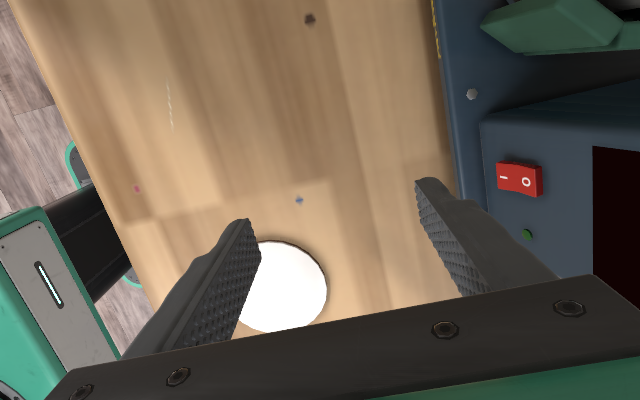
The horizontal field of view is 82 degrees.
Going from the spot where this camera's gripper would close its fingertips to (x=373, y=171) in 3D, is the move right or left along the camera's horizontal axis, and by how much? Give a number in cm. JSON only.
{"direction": "right", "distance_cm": 3.5}

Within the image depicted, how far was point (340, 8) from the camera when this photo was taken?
0.827 feet

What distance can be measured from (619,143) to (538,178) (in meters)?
0.049

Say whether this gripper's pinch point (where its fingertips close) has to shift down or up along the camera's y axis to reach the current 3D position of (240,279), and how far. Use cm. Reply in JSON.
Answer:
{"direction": "down", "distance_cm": 2.3}

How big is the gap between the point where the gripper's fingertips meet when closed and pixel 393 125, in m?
0.124

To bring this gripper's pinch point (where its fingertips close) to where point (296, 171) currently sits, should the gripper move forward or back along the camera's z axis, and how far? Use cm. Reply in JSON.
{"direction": "forward", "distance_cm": 10.7}

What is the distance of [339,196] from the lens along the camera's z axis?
298mm

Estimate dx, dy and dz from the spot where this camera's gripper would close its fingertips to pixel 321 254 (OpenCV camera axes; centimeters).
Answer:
(-0.6, 3.6, 13.1)

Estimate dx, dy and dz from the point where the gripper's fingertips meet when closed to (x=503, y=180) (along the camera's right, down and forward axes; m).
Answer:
(0.108, -0.023, 0.046)

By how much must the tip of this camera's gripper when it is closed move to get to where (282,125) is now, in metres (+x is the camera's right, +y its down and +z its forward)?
(-0.036, -0.067, 0.095)

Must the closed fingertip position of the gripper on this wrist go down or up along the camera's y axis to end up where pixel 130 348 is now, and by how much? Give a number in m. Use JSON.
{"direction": "down", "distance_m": 0.031}

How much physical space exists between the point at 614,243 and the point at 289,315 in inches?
9.60

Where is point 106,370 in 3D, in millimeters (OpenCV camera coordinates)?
(-45, 36, 78)

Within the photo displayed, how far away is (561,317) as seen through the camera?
6.1 cm

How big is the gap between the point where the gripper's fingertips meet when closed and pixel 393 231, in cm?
13.4

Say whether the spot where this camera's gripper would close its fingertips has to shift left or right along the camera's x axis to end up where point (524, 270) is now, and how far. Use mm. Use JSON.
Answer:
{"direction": "right", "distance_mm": 43}

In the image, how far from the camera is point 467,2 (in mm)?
229

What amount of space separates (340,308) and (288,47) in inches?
8.80

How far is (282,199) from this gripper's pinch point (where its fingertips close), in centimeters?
12.2

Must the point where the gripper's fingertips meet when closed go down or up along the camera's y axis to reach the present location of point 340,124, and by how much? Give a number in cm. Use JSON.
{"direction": "up", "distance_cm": 6.8}
